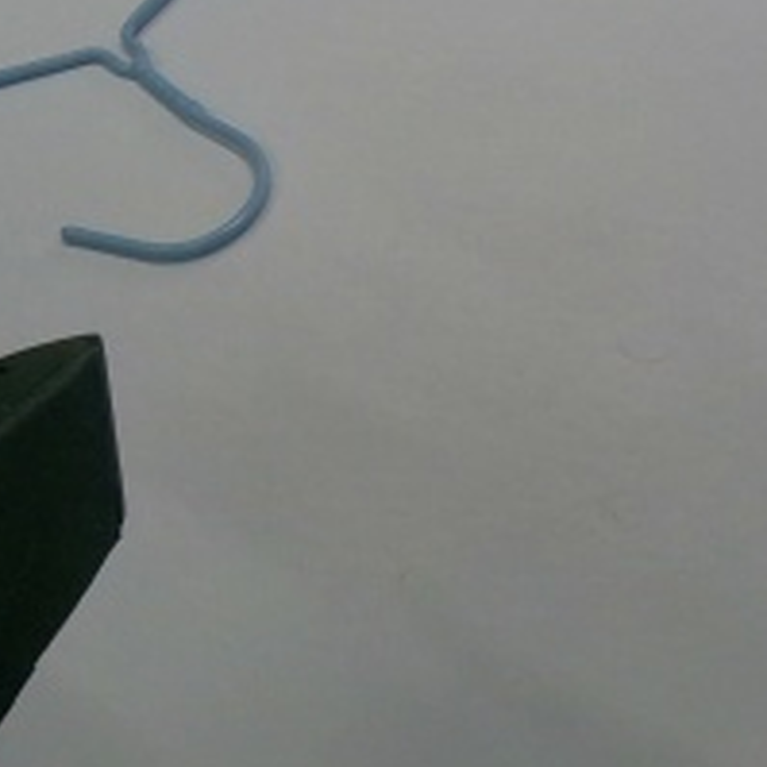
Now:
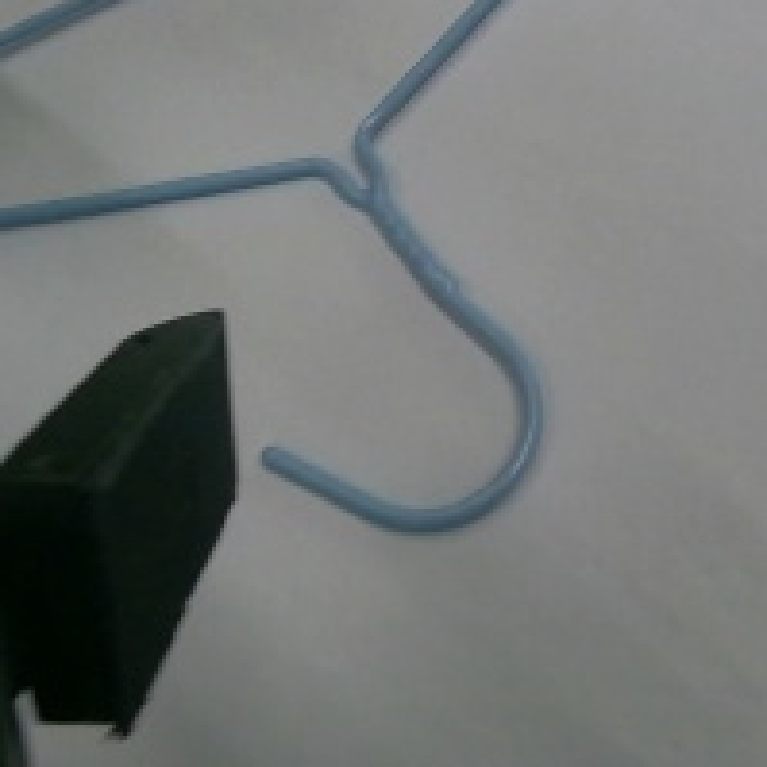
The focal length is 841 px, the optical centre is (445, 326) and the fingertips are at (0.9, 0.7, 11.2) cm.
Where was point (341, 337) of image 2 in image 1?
[118, 160]
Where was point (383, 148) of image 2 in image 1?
[144, 37]
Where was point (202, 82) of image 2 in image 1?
out of view
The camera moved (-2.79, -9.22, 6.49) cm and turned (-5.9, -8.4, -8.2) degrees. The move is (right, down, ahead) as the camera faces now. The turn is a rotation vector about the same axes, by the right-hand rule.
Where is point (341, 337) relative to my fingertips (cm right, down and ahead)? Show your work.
Match in image 1: (118, 160)
Lens distortion: small
Without the rotation = (118, 160) rotated by (5.9, 8.4, 8.2) degrees = (278, 41)
Shift in y = 41 - 337 = -296 px
Pixels from centre = 41 - 326 = -285 px
Depth = (focal length * move down - pixels from centre * move ahead) / shift = (841 * (-9.22) - (-285) * 6.49) / (-296) = (-7754.02 - (-1849.65)) / (-296) = -5904.37 / (-296) = 19.9 cm
Right of the camera = (x - centre x) * depth / focal length = (341 - 445) * 19.9 / 841 = -2.5 cm
Down from the camera = (y - centre y) * depth / focal length = (337 - 326) * 19.9 / 841 = 0.3 cm
From the fingertips = (right, down, depth) - fingertips = (-2.5, 0.3, 19.9) - (0.9, 0.7, 11.2) = (-3.4, -0.4, 8.7) cm
Between the fingers? no
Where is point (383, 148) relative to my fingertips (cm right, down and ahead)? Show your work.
Match in image 1: (144, 37)
Lens distortion: small
Without the rotation = (144, 37) rotated by (5.9, 8.4, 8.2) degrees = (317, -83)
Shift in y = -83 - 148 = -231 px
Pixels from centre = -83 - 326 = -409 px
Depth = (focal length * move down - pixels from centre * move ahead) / shift = (841 * (-9.22) - (-409) * 6.49) / (-231) = (-7754.02 - (-2654.41)) / (-231) = -5099.61 / (-231) = 22.1 cm
Right of the camera = (x - centre x) * depth / focal length = (383 - 445) * 22.1 / 841 = -1.6 cm
Down from the camera = (y - centre y) * depth / focal length = (148 - 326) * 22.1 / 841 = -4.7 cm
From the fingertips = (right, down, depth) - fingertips = (-1.6, -4.7, 22.1) - (0.9, 0.7, 11.2) = (-2.5, -5.4, 10.9) cm
Between the fingers? no
